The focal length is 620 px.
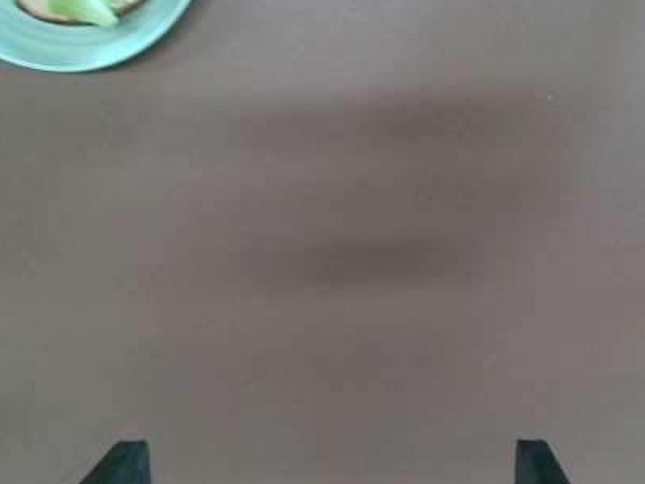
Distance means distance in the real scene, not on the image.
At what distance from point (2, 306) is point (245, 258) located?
19.0 cm

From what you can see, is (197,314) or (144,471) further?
(197,314)

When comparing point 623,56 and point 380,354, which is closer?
point 623,56

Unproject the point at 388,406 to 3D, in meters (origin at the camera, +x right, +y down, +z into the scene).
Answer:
(0.051, 0.125, 0.476)

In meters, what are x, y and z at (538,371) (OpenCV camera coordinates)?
(0.161, 0.096, 0.453)

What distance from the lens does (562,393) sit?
45.8cm

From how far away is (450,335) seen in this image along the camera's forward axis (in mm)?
450

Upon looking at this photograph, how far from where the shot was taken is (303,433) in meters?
0.492

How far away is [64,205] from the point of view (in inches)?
17.61

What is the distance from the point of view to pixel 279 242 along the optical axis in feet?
1.439

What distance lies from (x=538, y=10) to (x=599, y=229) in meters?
0.153

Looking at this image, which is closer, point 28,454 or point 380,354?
point 380,354

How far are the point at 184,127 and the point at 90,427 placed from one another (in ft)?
0.846

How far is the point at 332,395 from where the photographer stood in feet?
1.566

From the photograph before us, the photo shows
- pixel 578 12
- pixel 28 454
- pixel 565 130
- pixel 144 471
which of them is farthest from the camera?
pixel 28 454

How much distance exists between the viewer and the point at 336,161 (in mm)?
414

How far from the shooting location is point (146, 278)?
0.460 m

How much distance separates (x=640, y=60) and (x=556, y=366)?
223 millimetres

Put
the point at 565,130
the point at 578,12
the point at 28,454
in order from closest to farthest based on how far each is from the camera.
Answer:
the point at 578,12 < the point at 565,130 < the point at 28,454

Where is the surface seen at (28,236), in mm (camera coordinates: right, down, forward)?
(-209, -4, 458)

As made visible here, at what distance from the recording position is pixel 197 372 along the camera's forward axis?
48.3 centimetres

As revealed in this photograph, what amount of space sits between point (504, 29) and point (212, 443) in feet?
1.236

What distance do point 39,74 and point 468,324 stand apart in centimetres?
33.8
